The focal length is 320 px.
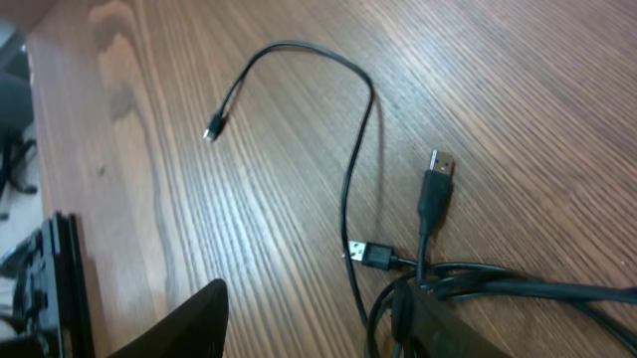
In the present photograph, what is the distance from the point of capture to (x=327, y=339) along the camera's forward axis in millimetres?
199

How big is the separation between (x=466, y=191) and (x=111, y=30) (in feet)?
1.52

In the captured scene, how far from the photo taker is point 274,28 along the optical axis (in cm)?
28.3

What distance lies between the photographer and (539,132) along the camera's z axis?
175mm

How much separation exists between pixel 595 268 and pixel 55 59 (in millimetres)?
644

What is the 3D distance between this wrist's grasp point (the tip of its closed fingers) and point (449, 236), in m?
0.12

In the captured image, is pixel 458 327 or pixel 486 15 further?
pixel 486 15

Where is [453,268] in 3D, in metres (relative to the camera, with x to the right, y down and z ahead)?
(0.075, 0.049, 0.176)

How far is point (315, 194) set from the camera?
0.23 m

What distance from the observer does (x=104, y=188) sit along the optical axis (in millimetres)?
340

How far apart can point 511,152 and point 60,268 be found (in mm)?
390

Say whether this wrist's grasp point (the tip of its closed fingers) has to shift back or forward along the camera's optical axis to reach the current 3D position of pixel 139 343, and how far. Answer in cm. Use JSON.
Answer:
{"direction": "back", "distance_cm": 3.6}

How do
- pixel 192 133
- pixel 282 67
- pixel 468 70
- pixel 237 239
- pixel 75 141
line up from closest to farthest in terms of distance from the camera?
pixel 468 70 → pixel 237 239 → pixel 282 67 → pixel 192 133 → pixel 75 141

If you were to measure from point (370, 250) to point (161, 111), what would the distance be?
0.838 feet

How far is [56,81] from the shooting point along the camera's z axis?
451mm

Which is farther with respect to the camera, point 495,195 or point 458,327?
point 495,195

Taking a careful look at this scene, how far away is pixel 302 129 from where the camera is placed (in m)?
0.24

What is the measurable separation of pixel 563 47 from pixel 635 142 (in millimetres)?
63

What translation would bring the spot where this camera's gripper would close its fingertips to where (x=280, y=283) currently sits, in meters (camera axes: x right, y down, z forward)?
(-0.024, 0.038, 0.127)

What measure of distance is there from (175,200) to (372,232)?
18.2cm

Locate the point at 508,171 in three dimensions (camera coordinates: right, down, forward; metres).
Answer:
(0.106, -0.004, 0.177)

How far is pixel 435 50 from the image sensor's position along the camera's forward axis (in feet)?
0.70

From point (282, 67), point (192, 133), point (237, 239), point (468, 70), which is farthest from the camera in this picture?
point (192, 133)

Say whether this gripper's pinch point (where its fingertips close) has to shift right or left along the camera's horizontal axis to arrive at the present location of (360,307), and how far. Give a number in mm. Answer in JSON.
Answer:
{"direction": "right", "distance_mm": 27}

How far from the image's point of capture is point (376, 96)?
0.732 feet

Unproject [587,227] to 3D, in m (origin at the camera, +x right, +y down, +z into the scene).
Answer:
(0.133, 0.024, 0.156)

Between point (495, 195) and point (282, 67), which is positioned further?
point (282, 67)
